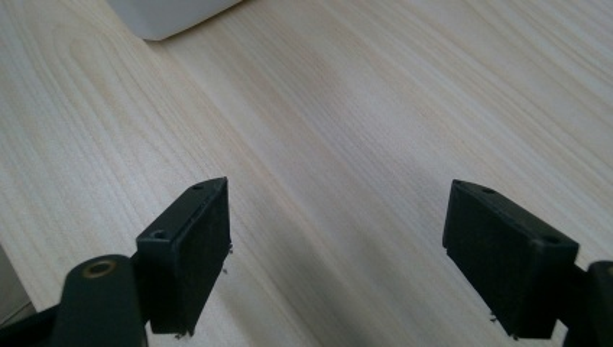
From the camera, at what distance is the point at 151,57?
16.2 cm

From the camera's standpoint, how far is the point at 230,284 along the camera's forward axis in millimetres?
130

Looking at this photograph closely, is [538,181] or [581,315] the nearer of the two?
[581,315]

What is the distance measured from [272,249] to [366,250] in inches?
1.60

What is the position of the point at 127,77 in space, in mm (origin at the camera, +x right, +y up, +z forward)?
(-90, 48, 158)

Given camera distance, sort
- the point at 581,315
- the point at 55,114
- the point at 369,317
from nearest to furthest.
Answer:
the point at 581,315 < the point at 369,317 < the point at 55,114

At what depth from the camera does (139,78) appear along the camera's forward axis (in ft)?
0.518

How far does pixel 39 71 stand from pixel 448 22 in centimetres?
21.7

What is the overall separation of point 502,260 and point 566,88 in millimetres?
140

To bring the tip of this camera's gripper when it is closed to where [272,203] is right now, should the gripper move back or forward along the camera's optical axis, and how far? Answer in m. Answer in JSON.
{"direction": "forward", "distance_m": 0.029}

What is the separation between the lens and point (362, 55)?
16.5 centimetres

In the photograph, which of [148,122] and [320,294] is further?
[148,122]

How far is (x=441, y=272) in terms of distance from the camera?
134mm

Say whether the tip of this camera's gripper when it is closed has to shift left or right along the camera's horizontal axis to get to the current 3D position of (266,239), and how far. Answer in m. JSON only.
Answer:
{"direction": "left", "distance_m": 0.026}

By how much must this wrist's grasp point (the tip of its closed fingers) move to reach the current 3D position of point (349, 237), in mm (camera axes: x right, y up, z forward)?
(10, -22, 25)

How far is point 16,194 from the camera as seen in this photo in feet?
0.456

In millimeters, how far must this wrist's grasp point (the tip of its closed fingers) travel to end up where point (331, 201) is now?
31

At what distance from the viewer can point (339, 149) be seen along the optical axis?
15.0cm

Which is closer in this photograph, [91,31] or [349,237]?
[349,237]

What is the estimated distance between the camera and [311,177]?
0.477 feet

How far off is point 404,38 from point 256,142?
0.322 feet

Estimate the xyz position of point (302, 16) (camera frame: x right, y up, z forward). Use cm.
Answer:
(-0.2, 8.6, 17.2)

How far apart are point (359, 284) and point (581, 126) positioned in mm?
137

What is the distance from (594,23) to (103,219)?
27.3 cm

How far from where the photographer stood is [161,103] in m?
0.154

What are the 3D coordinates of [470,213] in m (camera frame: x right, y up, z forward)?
(0.045, -0.011, 0.085)

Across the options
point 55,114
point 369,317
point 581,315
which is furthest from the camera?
point 55,114
